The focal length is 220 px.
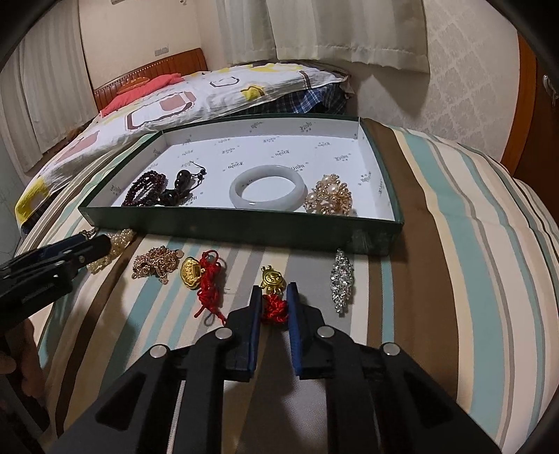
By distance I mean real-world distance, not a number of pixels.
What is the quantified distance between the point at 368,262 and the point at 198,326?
0.119 m

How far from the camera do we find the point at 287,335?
0.112 meters

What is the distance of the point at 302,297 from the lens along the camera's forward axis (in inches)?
4.99

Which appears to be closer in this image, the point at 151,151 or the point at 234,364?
the point at 234,364

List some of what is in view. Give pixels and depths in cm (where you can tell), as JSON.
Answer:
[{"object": "green box", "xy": [245, 231], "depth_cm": 14.6}, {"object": "rose-gold chain", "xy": [157, 262]}, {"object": "crystal brooch", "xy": [342, 279], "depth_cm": 12.4}, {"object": "gold pearl brooch", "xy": [328, 199], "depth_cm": 15.9}, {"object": "gold charm", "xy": [273, 279], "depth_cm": 13.2}, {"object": "pale jade bangle", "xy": [269, 189]}]

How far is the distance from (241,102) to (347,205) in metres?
0.657

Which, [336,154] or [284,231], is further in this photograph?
[336,154]

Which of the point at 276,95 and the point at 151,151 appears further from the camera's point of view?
the point at 276,95

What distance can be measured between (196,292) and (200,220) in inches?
1.99

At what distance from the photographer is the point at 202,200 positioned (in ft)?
0.658

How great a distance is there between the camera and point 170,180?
0.239 m

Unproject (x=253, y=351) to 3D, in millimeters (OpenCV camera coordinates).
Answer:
(-7, 39, 66)

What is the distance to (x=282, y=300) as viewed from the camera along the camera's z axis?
0.120m

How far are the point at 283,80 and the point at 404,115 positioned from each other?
1.593 feet

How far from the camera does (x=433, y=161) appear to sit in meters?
0.218

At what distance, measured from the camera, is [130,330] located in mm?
117

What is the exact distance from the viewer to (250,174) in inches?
8.19

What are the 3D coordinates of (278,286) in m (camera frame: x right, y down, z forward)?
(0.003, 0.029, 0.130)
